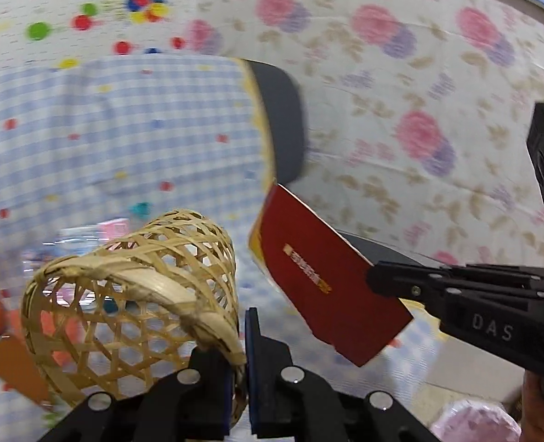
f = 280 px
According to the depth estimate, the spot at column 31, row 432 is one hundred eighteen millimetres from the camera.
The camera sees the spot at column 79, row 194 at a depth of three hundred thirteen millimetres.
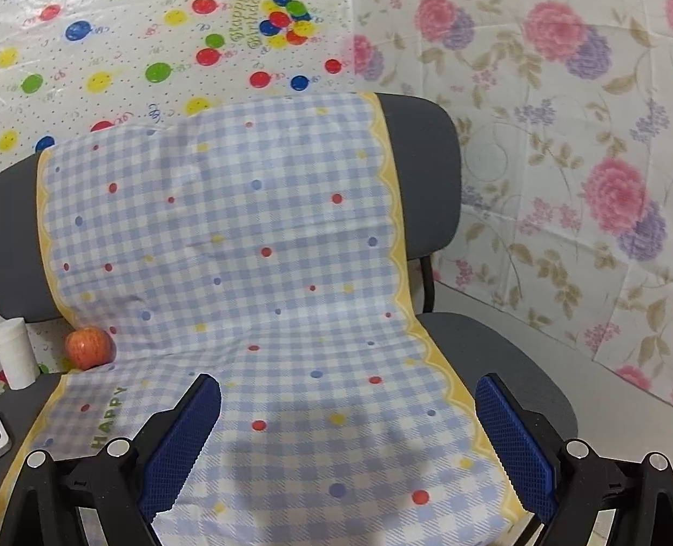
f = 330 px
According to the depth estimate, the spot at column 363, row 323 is five hundred eight millimetres from the camera.
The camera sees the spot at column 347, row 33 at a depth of six hundred seventy-five millimetres.
